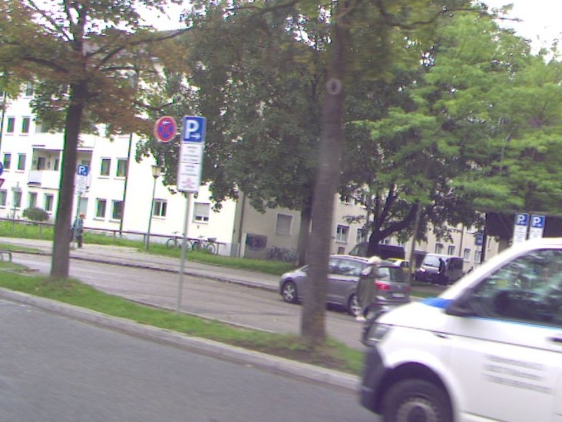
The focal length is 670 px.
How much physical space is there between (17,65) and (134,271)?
11.2 meters

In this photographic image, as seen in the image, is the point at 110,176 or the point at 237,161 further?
the point at 110,176

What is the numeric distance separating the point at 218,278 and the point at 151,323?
14.4 meters

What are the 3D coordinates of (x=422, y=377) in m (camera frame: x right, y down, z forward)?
(1.19, 1.36, 5.52)

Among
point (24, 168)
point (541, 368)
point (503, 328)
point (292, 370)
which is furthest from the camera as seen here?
point (24, 168)

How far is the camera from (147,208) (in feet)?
163

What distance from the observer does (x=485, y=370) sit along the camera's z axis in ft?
15.9

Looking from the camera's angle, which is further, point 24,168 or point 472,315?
point 24,168

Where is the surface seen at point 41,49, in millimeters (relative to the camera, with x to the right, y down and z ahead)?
(-4149, -2741, 13627)

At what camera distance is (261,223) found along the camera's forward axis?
4545 centimetres

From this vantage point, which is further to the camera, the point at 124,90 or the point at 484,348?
the point at 124,90

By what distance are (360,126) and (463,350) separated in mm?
21963

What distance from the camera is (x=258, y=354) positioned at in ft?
30.8

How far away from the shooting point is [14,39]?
14479 mm

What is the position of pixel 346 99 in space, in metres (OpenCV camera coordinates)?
(0.96, -1.55, 9.86)

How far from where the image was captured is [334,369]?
862cm

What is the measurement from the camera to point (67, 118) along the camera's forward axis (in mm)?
14908

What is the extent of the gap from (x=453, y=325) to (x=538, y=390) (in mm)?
860

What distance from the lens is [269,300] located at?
794 inches

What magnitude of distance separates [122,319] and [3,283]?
4201mm

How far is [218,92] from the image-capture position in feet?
94.8

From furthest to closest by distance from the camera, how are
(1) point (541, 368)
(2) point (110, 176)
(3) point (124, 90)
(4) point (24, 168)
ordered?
1. (4) point (24, 168)
2. (2) point (110, 176)
3. (3) point (124, 90)
4. (1) point (541, 368)

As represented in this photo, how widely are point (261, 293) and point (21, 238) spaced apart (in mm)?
16123
